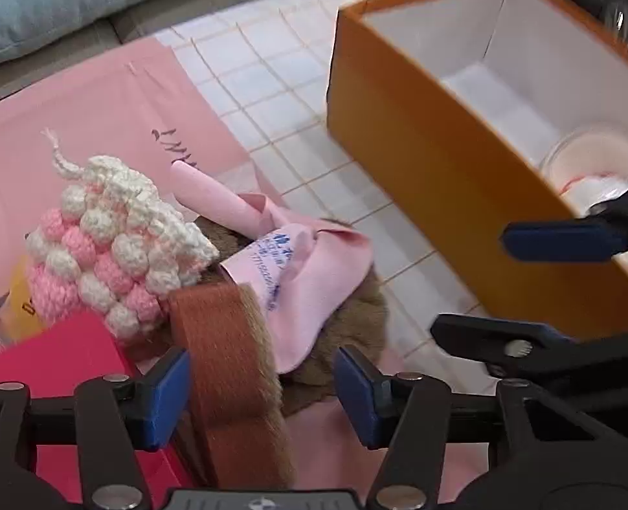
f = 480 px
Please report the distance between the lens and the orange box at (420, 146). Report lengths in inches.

11.7 inches

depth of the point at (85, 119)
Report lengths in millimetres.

380 millimetres

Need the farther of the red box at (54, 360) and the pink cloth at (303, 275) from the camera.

the pink cloth

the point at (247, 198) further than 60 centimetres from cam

no

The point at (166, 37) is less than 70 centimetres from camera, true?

yes

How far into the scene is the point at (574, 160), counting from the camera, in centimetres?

37.6 centimetres

